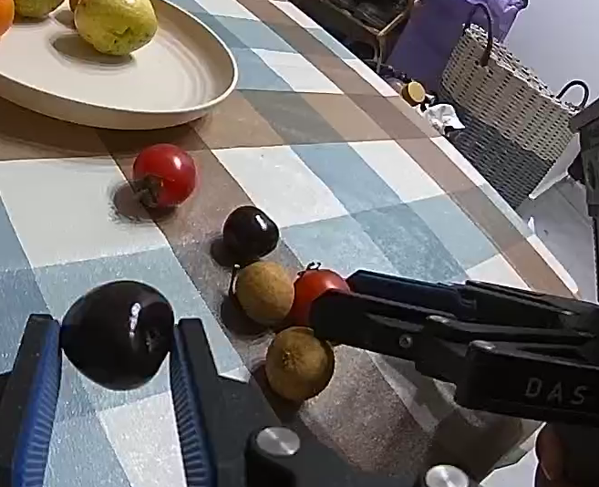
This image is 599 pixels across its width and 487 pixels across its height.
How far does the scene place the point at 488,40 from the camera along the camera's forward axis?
124.2 centimetres

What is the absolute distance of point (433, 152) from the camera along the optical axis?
1.804 ft

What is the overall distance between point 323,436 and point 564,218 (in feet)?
7.81

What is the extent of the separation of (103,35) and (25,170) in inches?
5.58

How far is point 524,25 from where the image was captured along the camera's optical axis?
1.83m

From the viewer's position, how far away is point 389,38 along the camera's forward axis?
192.1 centimetres

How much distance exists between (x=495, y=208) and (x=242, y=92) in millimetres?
271

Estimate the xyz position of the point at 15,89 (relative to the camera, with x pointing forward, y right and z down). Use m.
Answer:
(0.264, -0.149, -0.083)

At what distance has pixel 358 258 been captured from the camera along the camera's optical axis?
13.92 inches

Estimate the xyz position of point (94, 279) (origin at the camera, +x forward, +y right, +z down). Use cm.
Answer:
(23.7, -9.0, 1.7)

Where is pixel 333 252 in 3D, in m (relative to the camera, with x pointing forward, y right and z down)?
(0.344, 0.021, 0.005)

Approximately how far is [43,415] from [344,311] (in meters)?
0.16

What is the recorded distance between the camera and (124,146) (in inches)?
12.49

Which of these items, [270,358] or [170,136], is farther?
[170,136]

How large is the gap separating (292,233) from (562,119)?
1232 millimetres

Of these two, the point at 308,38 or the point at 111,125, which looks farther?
the point at 308,38

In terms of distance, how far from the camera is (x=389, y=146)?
50.8cm

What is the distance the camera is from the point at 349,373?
278mm

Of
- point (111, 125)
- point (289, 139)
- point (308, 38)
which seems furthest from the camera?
point (308, 38)

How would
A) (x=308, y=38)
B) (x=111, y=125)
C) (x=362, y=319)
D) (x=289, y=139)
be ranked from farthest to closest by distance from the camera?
(x=308, y=38) → (x=289, y=139) → (x=111, y=125) → (x=362, y=319)

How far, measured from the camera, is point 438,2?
5.408 ft

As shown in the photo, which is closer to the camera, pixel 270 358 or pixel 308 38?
pixel 270 358

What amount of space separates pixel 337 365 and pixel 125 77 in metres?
0.24
